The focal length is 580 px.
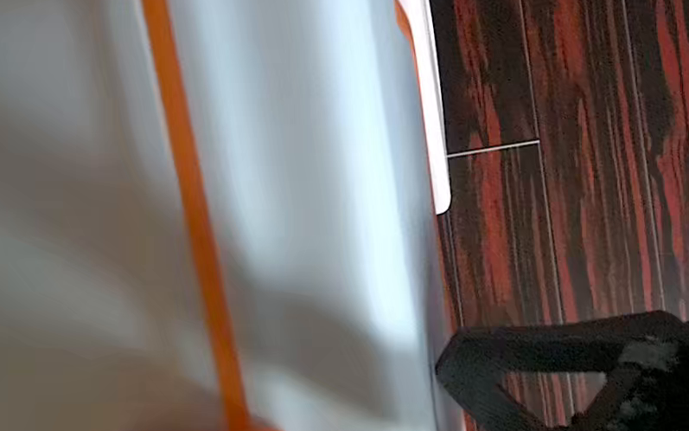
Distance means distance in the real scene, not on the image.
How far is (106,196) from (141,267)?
1.1 centimetres

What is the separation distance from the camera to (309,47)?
88 mm

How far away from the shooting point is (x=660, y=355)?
0.528 feet

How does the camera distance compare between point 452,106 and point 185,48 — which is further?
point 452,106

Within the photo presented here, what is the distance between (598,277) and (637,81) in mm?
207

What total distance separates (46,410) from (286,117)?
6.2cm

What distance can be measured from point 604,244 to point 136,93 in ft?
2.074

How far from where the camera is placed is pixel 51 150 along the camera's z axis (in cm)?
9.2

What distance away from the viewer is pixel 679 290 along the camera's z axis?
0.610 m

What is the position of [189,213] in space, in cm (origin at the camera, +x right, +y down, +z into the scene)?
(-2.3, 0.0, 9.1)

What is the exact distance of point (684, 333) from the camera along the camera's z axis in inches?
6.47

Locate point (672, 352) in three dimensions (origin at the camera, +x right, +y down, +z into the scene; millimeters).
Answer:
(95, 37, 161)

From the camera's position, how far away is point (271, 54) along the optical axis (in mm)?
87

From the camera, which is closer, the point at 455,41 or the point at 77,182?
the point at 77,182

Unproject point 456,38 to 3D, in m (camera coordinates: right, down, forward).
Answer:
(0.133, -0.191, 0.673)

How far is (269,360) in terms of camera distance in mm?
95

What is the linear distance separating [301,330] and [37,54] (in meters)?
0.055

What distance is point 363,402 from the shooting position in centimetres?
9.7

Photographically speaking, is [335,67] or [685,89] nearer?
[335,67]

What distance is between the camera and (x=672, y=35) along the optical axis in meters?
0.618

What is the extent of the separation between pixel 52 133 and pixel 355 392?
0.060 metres
